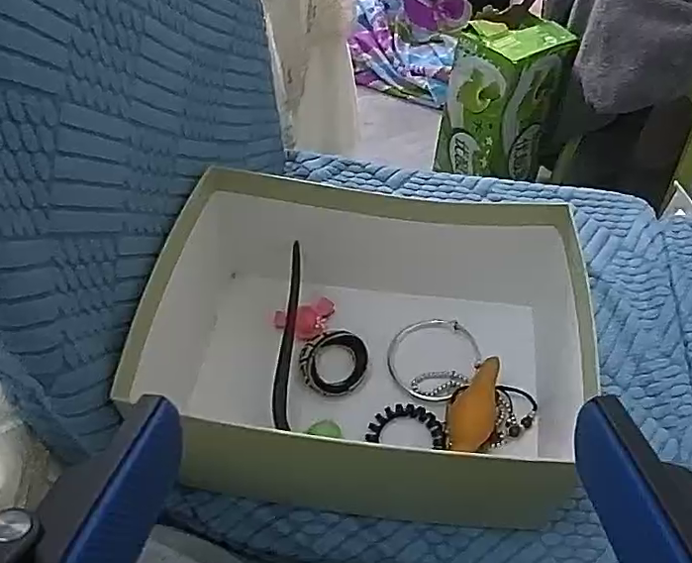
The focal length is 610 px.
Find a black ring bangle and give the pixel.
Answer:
[338,363]

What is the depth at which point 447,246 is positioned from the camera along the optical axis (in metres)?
0.403

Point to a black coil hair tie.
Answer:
[405, 427]

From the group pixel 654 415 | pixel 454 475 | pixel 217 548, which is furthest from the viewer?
pixel 654 415

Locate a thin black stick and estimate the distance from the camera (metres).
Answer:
(284, 362), 0.386 metres

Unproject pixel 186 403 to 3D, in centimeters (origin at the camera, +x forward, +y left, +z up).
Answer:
(39.0, 10.6, -8.2)

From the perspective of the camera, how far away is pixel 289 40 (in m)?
0.665

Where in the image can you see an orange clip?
(476,407)

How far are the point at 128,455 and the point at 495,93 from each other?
866 mm

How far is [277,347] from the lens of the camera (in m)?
0.427

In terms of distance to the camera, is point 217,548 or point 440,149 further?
point 440,149

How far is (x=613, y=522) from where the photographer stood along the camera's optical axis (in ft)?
0.314

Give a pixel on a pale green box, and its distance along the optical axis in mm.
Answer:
(583, 303), 325 mm

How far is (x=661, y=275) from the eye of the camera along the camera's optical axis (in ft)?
1.500

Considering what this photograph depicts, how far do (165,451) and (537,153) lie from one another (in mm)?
1053

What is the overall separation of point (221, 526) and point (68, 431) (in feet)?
0.410

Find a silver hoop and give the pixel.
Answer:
[430,353]

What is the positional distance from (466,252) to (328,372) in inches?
4.90

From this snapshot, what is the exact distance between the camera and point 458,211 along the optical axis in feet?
1.221

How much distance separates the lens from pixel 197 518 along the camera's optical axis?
347mm

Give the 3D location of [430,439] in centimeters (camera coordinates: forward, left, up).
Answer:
(38.4, -5.4, -10.3)

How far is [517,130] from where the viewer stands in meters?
0.943

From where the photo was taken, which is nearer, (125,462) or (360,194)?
(125,462)
